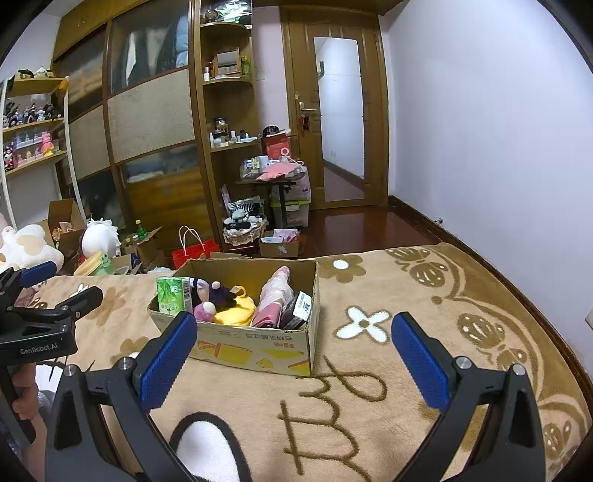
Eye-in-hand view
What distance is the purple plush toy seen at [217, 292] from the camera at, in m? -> 0.349
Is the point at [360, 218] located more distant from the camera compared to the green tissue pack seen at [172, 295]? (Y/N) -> Y
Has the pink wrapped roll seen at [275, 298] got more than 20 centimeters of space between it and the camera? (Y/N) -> Y
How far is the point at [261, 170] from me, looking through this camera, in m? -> 1.355
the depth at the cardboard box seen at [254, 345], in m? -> 0.269
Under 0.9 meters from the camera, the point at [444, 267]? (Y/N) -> Y
